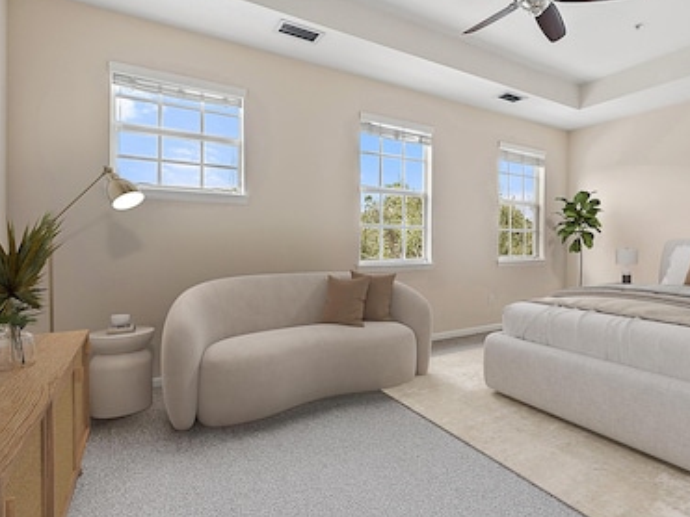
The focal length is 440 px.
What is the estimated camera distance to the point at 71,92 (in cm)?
345

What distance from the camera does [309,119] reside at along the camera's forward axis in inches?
162

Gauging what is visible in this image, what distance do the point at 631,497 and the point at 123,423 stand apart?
2.77 m

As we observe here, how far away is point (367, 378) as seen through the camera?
10.2 feet

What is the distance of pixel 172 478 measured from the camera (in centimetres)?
226

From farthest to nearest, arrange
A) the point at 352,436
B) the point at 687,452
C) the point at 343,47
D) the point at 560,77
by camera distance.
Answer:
the point at 560,77 → the point at 343,47 → the point at 352,436 → the point at 687,452

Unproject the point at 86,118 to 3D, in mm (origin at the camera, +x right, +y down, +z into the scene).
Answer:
(-1685, -968, 3489)

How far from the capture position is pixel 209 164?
3841 mm

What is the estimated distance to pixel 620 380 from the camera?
2027 mm

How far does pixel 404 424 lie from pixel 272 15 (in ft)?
9.64

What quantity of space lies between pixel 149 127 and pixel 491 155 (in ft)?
11.3

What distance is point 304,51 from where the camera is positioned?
153 inches

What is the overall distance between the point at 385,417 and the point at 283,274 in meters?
1.44

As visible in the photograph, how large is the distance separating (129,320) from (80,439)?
1001mm

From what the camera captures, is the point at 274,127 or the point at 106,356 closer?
the point at 106,356

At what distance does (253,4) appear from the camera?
320cm

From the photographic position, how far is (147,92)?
3.67 meters

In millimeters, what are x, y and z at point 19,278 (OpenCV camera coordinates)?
(-1090, 64, 1850)

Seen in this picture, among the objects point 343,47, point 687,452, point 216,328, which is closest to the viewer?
point 687,452

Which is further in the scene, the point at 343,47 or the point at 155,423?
the point at 343,47

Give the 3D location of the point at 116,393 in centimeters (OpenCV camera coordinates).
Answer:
(-123, 76, 290)

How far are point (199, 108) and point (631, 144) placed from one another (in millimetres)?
4652

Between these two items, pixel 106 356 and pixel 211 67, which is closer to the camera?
pixel 106 356
